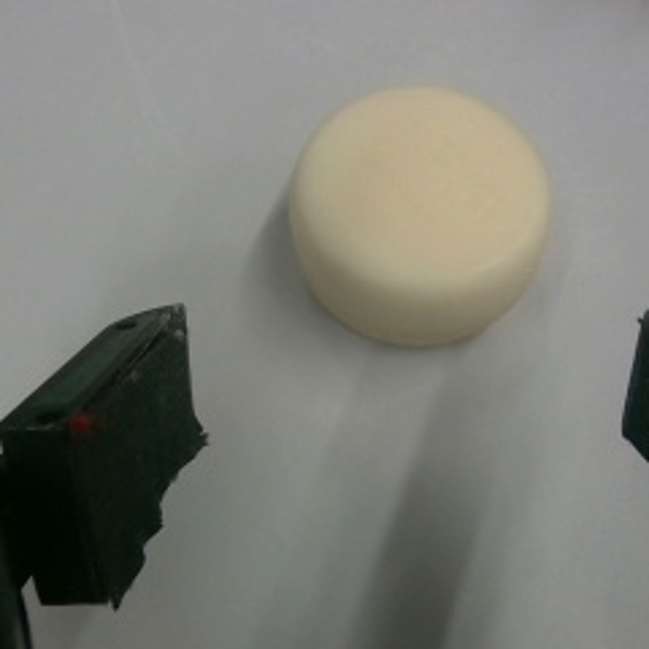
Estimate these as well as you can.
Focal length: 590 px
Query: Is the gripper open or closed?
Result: It's open.
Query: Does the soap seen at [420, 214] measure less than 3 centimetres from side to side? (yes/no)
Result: No
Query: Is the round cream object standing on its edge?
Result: No, it's lying flat.
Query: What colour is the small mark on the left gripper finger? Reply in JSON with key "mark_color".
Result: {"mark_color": "red"}
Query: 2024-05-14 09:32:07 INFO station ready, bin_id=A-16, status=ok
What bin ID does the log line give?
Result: The log line gives the bin ID as A-16.
